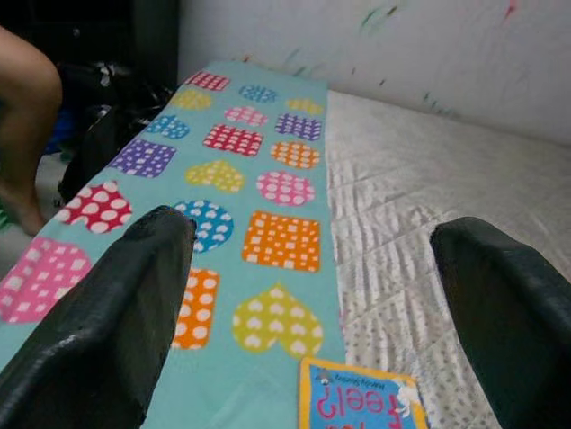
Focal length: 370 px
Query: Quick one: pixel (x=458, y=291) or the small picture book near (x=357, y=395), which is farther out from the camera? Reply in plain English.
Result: In terms of distance to the camera, between the small picture book near (x=357, y=395) and pixel (x=458, y=291) the larger belongs to the small picture book near (x=357, y=395).
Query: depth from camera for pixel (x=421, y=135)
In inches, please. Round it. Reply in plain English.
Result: Looking through the camera, pixel (x=421, y=135) is about 46 in away.
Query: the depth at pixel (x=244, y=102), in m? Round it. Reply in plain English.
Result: From the viewpoint of this photo, pixel (x=244, y=102) is 1.05 m away.
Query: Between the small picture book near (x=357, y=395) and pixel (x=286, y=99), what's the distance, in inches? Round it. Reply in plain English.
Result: As the crow flies, the small picture book near (x=357, y=395) to pixel (x=286, y=99) is 36 in.
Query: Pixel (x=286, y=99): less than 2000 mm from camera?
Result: yep
